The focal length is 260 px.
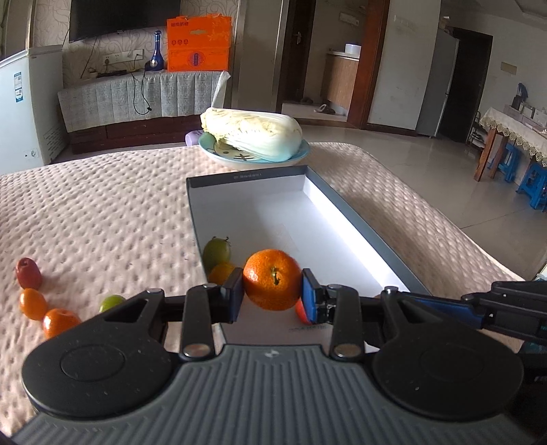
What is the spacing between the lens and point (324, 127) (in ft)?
8.118

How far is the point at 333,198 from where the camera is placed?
31.2 cm

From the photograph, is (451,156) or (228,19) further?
(451,156)

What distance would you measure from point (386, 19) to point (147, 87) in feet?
7.315

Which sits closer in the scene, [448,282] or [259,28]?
[448,282]

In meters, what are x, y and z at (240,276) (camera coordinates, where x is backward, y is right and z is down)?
(-0.134, -0.017, 0.033)

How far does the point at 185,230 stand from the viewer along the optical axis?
29.0cm

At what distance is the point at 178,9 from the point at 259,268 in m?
2.060

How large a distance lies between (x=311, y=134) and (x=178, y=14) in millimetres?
1564

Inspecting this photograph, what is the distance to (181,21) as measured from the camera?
114.3 centimetres

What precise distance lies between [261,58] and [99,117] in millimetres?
1318

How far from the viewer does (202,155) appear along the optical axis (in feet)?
1.484

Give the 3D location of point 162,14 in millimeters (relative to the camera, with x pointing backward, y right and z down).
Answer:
(-1307, -809, -1472)

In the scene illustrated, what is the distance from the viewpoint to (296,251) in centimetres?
27.7

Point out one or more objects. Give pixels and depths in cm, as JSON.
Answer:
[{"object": "box", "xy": [355, 219], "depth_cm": 27.7}]

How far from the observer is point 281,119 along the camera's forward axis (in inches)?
16.27

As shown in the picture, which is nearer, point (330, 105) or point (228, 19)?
point (228, 19)

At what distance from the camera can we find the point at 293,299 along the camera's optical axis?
0.134m
